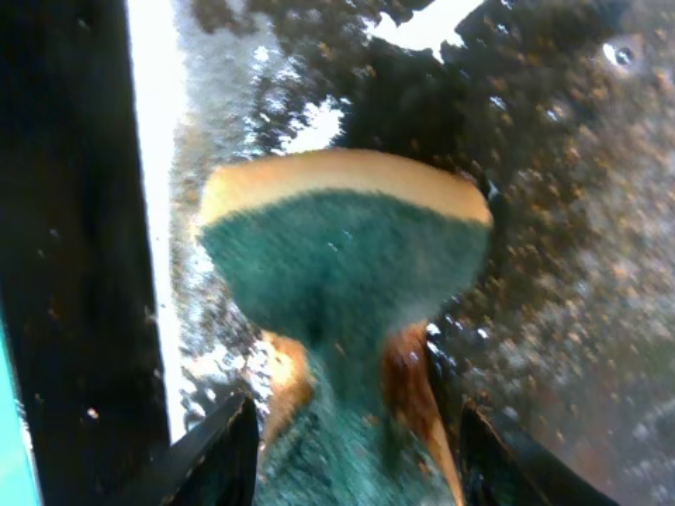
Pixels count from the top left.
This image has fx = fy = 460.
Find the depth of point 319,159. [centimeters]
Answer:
9 centimeters
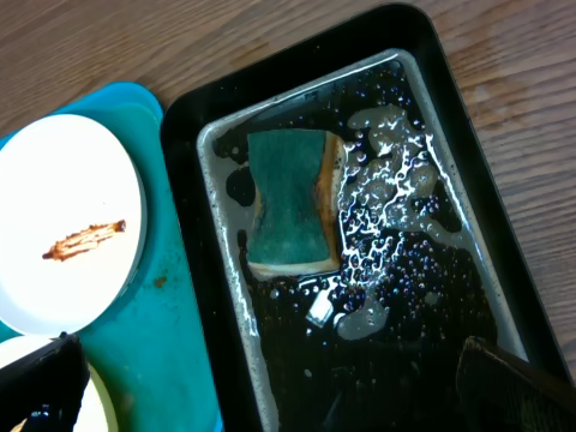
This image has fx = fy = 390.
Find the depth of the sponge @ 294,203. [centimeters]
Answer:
25 centimeters
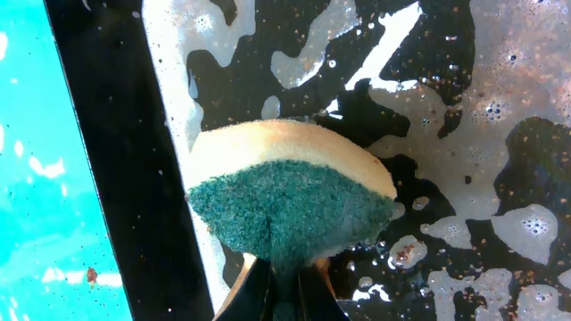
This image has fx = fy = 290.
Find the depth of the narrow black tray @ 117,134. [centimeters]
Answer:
11 centimeters
